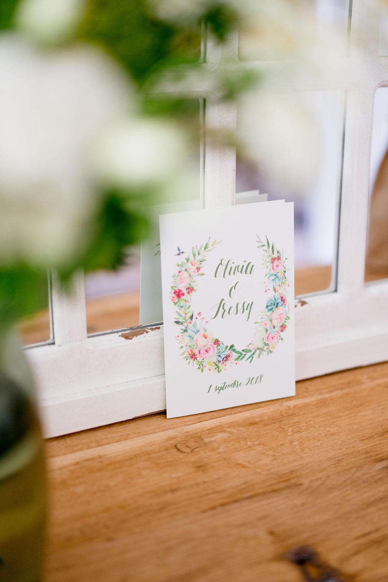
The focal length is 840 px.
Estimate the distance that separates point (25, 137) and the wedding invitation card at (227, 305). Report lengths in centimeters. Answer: ~38.0 cm
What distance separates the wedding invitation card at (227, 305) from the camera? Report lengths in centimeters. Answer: 84.6 cm, roughly.
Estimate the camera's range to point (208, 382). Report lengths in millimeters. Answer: 850 mm from the camera.
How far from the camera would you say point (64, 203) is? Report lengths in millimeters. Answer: Approximately 513 mm.
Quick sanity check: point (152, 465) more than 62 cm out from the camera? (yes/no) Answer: Yes.
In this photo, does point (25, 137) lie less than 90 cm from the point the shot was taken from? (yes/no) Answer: Yes.
